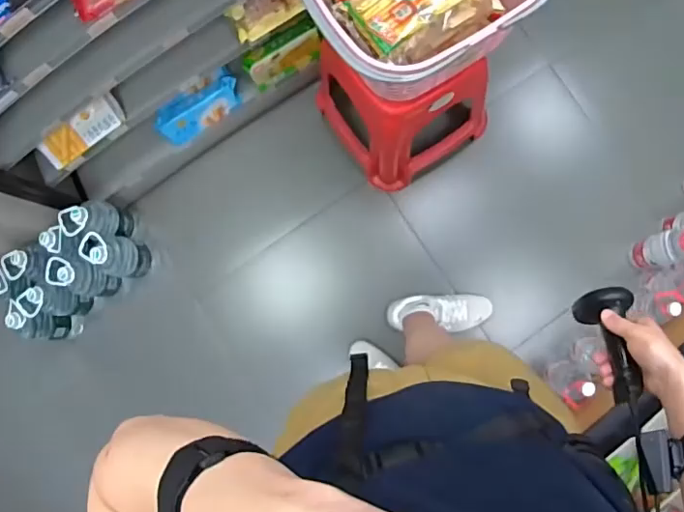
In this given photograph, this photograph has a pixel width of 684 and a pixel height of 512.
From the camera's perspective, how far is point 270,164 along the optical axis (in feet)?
5.23

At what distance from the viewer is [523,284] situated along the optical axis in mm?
1744

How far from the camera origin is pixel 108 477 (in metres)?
0.36

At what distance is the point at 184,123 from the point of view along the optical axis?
1.43m

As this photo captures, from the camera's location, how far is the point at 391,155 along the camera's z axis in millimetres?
1332

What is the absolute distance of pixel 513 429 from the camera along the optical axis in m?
0.52

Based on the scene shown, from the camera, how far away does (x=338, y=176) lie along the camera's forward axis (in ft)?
5.24

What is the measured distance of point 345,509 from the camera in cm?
22.1

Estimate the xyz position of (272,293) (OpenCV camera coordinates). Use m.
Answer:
(-0.188, 0.102, 1.601)

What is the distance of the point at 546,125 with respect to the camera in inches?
65.11
